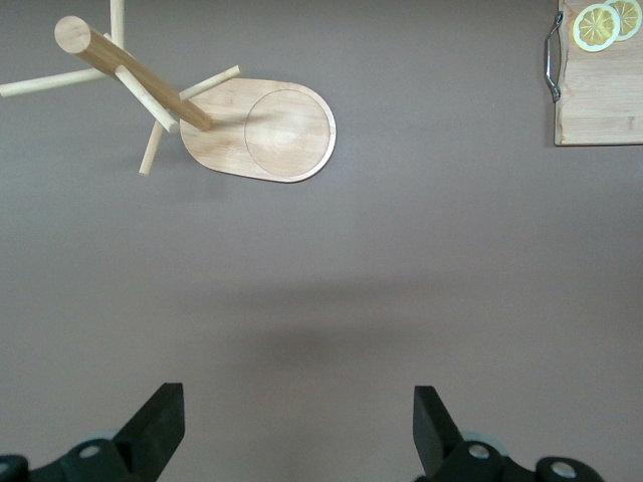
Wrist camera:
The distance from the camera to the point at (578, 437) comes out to 59.7 centimetres.
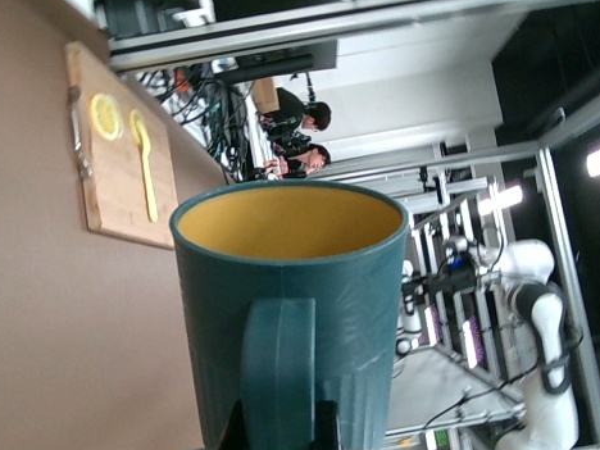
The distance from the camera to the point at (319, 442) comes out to 13.0 centimetres.
